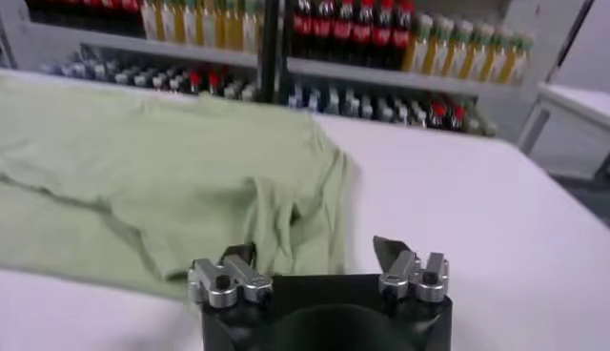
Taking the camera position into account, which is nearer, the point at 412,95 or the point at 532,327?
the point at 532,327

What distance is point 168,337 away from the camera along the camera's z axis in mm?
191

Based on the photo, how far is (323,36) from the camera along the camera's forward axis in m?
1.140

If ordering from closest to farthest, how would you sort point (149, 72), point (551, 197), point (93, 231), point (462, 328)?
point (462, 328), point (93, 231), point (551, 197), point (149, 72)

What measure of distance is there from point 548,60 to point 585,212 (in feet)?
3.137

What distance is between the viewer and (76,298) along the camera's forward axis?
20.4cm

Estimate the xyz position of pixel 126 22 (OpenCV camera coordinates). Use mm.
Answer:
(-673, -578, 1157)

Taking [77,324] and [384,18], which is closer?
[77,324]

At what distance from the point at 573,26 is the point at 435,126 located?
50.0cm

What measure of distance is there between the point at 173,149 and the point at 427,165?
32.4cm

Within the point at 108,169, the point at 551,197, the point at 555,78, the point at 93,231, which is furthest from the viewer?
the point at 555,78

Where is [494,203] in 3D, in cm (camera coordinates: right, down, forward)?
(21.4, 2.8, 36.3)

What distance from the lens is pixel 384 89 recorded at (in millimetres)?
1407

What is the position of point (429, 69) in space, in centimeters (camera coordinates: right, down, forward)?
(44.7, -40.7, 116.4)

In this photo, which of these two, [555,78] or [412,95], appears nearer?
[555,78]

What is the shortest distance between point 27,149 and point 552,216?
0.588m

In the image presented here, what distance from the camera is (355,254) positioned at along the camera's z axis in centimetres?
26.9

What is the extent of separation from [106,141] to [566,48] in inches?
51.10

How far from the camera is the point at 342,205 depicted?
32.3cm

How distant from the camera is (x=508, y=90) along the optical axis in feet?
3.820

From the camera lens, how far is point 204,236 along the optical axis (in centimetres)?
27.7

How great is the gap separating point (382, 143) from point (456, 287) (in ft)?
0.829

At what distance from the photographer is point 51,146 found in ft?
1.149
